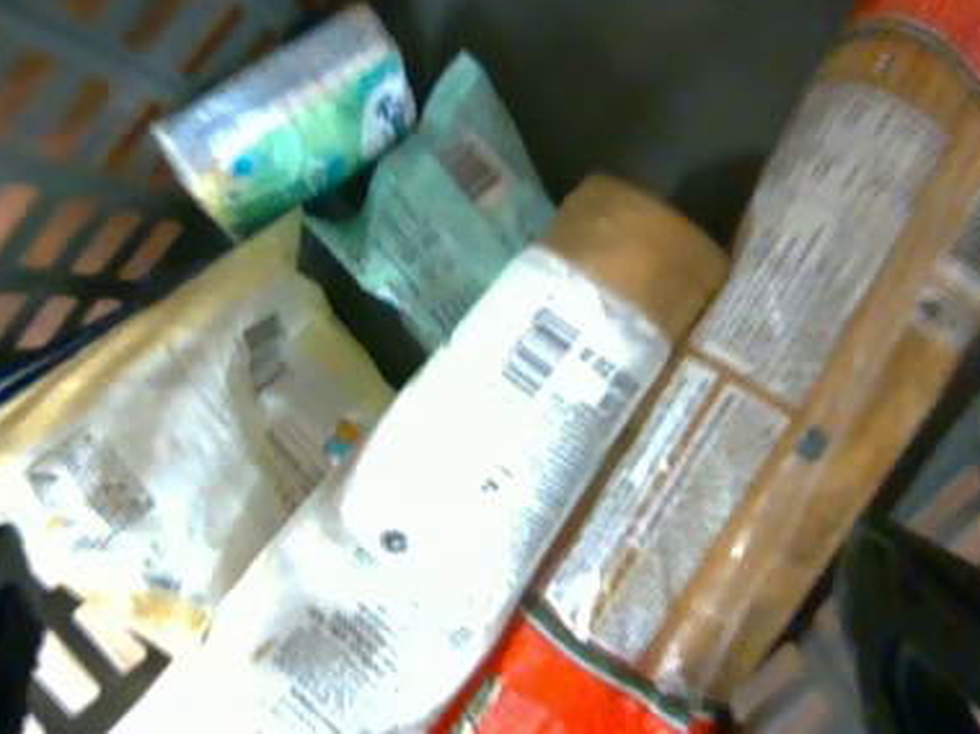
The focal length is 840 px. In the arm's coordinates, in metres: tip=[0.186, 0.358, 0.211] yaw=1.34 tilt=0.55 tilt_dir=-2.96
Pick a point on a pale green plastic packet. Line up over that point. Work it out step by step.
Pale green plastic packet: at (458, 205)
Spot straight below the gripper: (551, 429)
Gap right in the image ≈ -0.033 m
Gap up in the image ≈ 0.061 m
Image right, in the arm's axes = (cos(yaw), sin(yaw)) = (cos(1.34), sin(1.34)) = (0.229, 0.973)
Image up, in the arm's axes = (-sin(yaw), cos(yaw)) = (-0.973, 0.229)
Move = gap right × image right + gap up × image up = -0.033 × (0.229, 0.973) + 0.061 × (-0.973, 0.229) = (-0.067, -0.018) m
New position = tip + move = (0.186, 0.358) + (-0.067, -0.018) = (0.119, 0.340) m
Distance to move = √((-0.067)² + (-0.018)²) = 0.069 m
Lined up to begin with (within 0.02 m)? 0.069 ≥ 0.02, so no
